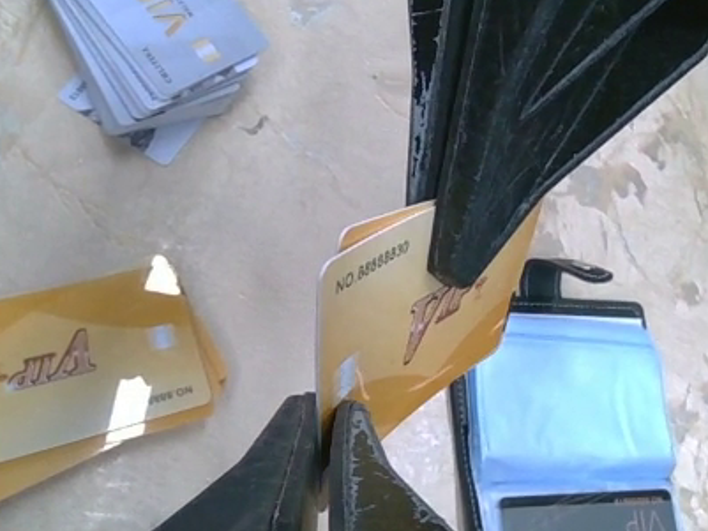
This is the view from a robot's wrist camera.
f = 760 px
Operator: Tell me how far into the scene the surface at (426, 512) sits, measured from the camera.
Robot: Relative to the camera, the surface at (426, 512) sits at a depth of 3.5 inches.
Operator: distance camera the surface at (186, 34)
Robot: The surface at (186, 34) has a depth from the camera of 12.5 inches.
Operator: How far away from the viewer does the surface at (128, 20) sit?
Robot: Along the camera's viewing axis, the surface at (128, 20) is 12.2 inches out.
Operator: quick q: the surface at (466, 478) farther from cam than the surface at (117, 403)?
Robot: yep
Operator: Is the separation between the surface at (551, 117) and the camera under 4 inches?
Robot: nope
